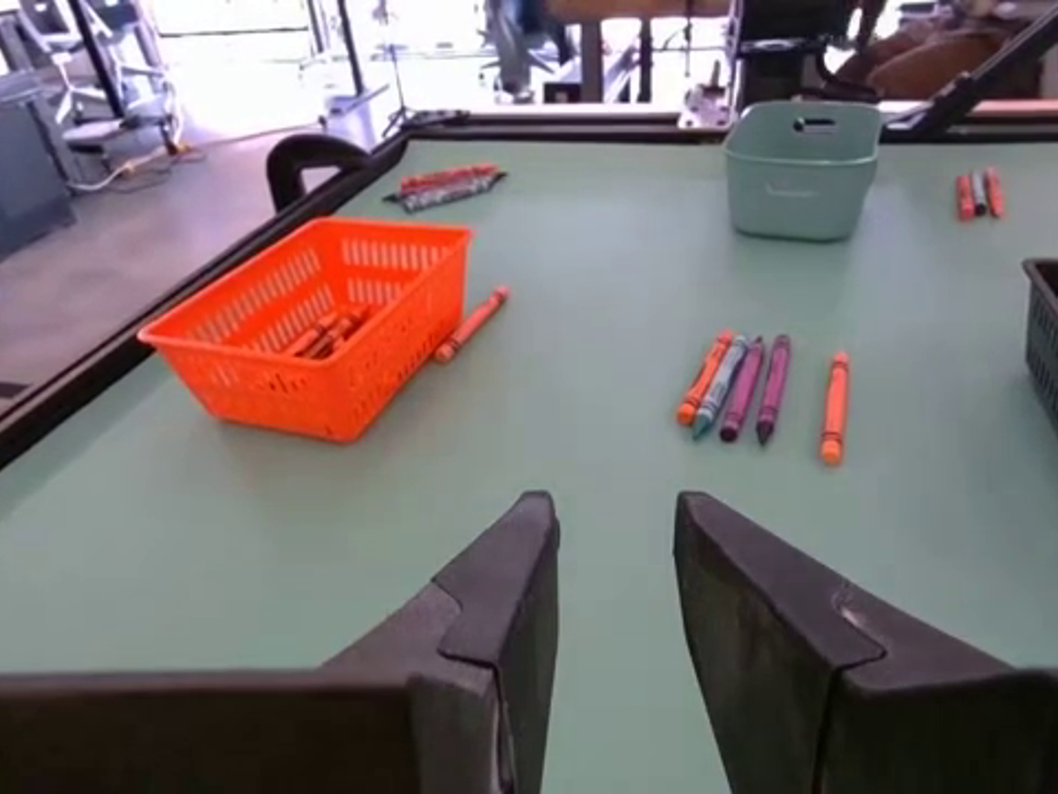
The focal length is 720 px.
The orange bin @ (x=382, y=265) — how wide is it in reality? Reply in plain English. Around 16.3 centimeters across.
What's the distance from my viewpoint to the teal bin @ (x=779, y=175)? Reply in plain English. Depth: 47.7 centimeters.
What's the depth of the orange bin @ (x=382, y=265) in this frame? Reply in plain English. That's 43.8 centimeters.
